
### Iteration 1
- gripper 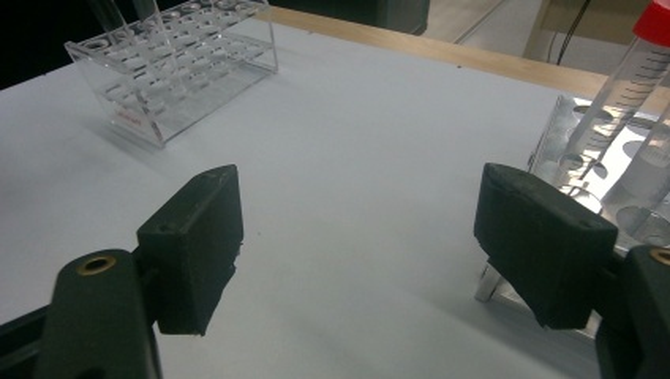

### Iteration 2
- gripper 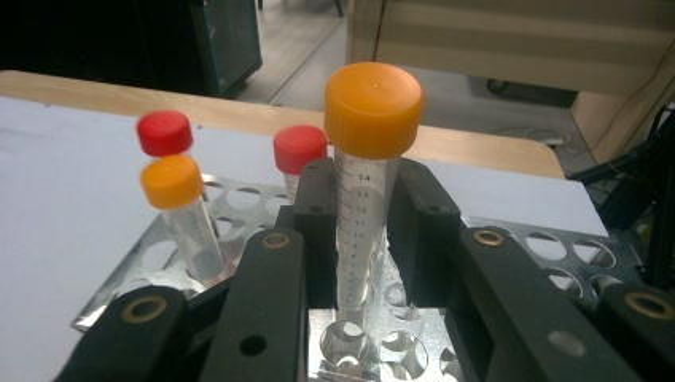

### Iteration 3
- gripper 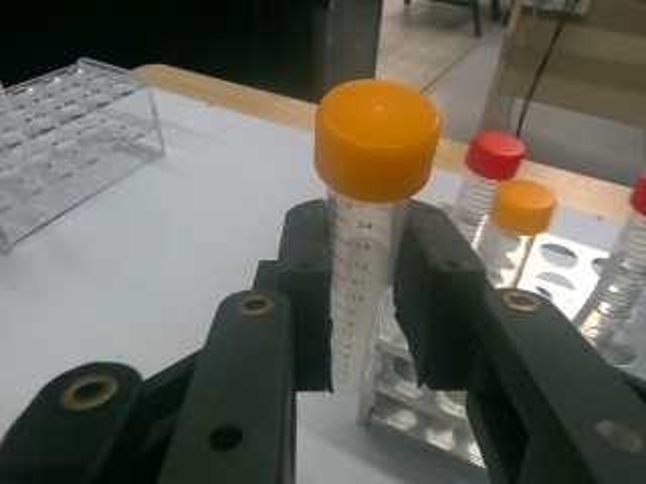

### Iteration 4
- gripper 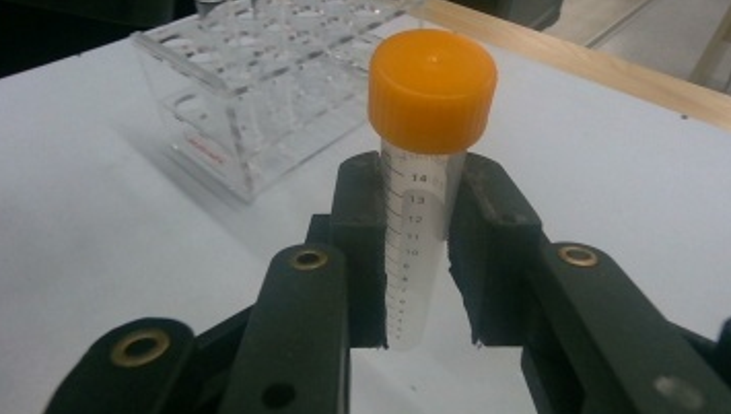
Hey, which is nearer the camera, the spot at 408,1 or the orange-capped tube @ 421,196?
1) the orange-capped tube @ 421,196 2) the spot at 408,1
1) the orange-capped tube @ 421,196
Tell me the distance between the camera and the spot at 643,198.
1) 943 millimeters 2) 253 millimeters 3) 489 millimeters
2) 253 millimeters
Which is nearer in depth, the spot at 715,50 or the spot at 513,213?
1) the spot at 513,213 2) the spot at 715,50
1) the spot at 513,213
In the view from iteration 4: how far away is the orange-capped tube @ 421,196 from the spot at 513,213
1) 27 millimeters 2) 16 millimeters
2) 16 millimeters
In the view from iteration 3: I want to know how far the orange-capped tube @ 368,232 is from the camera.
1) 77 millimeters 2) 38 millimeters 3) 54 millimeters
1) 77 millimeters
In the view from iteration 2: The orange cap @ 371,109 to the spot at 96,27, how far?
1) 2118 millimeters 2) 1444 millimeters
2) 1444 millimeters
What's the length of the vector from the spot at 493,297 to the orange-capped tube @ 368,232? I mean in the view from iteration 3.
24 millimeters
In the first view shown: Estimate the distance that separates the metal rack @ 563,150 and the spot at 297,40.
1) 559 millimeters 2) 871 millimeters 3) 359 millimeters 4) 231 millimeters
3) 359 millimeters
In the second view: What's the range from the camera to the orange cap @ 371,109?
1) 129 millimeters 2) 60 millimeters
2) 60 millimeters
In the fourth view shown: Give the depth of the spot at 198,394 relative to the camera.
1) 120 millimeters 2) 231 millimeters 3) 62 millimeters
3) 62 millimeters
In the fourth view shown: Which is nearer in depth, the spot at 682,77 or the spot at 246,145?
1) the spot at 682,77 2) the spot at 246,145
2) the spot at 246,145
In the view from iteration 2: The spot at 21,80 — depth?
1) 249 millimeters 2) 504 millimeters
2) 504 millimeters
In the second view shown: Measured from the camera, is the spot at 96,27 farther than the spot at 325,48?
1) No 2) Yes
1) No
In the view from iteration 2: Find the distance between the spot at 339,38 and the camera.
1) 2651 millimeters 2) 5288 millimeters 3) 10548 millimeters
1) 2651 millimeters
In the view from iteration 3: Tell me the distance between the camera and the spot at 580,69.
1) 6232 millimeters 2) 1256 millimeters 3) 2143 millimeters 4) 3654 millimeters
2) 1256 millimeters
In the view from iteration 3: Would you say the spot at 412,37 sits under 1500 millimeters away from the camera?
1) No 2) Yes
1) No
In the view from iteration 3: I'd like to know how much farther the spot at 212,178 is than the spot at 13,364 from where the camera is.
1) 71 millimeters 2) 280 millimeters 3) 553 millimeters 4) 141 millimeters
4) 141 millimeters
